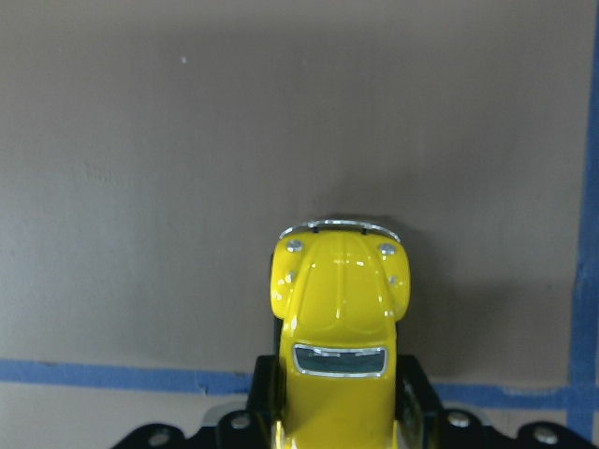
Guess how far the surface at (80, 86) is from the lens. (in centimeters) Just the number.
16.8

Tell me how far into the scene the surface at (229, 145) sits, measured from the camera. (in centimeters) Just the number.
16.6

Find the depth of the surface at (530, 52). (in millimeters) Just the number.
156

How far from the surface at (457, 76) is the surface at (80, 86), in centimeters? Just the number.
14.3

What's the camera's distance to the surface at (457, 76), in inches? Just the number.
6.2

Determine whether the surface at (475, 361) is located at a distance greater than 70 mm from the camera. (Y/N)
Y

